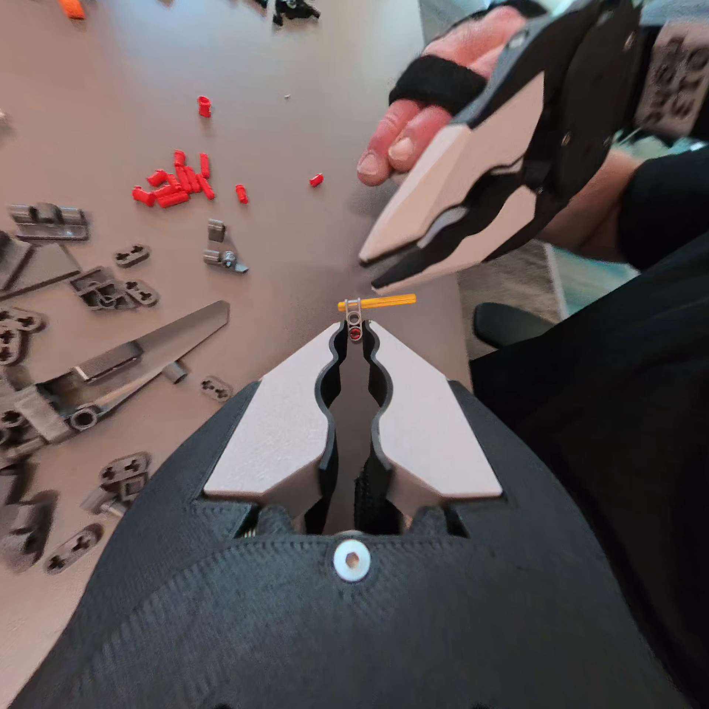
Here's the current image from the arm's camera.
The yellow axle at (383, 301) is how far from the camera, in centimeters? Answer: 15.2 centimeters
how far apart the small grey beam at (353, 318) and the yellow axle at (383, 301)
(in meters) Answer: 0.018 meters
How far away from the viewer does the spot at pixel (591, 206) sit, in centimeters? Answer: 30.1 centimeters
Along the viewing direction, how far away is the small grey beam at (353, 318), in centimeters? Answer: 14.9 centimeters
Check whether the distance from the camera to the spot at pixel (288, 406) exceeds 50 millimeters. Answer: yes
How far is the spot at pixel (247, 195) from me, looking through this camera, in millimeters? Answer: 187 millimeters
